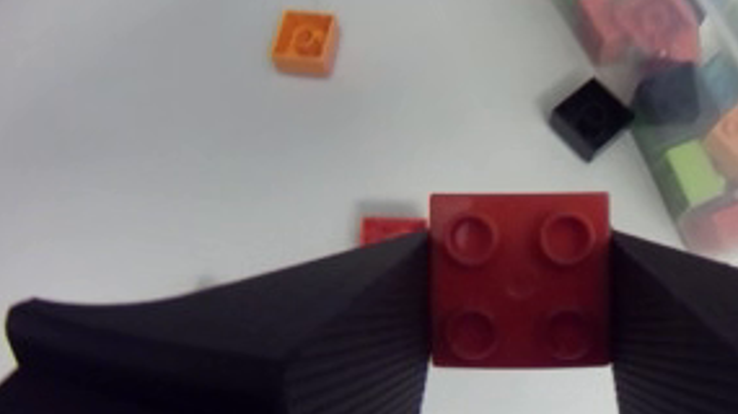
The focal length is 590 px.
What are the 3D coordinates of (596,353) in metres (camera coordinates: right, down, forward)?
(0.037, 0.026, 0.094)

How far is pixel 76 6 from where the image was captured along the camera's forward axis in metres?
0.388

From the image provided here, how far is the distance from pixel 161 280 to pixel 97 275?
0.046 meters

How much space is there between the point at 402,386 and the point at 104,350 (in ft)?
0.159

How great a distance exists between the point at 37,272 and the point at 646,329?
0.359 metres

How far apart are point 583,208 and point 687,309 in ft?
0.129

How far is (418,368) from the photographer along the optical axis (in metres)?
0.094

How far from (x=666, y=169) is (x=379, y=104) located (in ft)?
0.521

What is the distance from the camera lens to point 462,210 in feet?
0.321

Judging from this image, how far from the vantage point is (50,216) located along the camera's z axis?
339 mm

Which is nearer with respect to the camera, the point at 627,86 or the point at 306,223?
the point at 627,86

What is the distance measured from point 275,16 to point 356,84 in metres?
0.074

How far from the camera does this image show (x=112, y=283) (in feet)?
1.048

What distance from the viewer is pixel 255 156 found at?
32.8cm

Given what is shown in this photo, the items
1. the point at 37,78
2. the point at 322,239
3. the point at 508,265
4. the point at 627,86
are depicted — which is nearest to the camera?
the point at 508,265

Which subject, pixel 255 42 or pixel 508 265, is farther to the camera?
pixel 255 42

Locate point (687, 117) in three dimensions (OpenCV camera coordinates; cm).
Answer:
(13.2, -3.5, 21.8)

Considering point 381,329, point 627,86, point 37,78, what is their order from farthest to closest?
point 37,78 → point 627,86 → point 381,329

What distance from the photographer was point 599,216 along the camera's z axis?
9.2 cm

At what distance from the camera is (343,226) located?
30.9cm

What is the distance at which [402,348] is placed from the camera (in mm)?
85

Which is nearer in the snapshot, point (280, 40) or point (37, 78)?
point (280, 40)

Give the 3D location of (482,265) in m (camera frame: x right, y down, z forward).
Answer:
(0.019, 0.010, 0.097)
